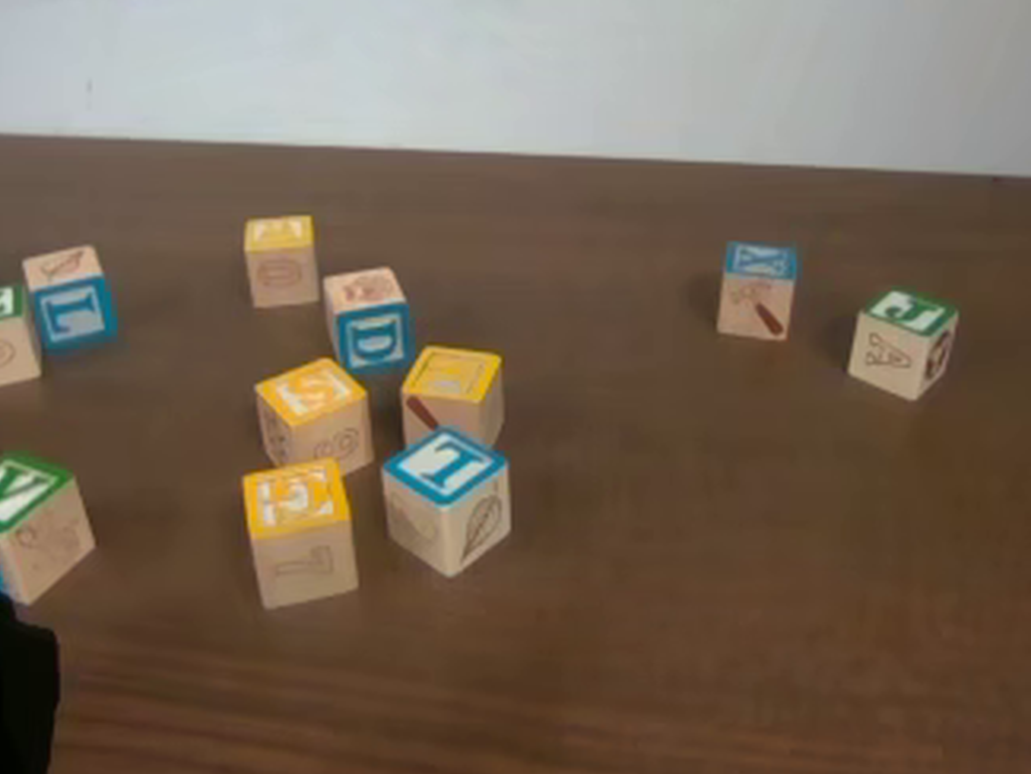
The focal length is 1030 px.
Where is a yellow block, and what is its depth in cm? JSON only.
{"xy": [293, 496], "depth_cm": 32.3}
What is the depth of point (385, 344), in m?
0.434
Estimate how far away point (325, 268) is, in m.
0.515
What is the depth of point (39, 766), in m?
0.093
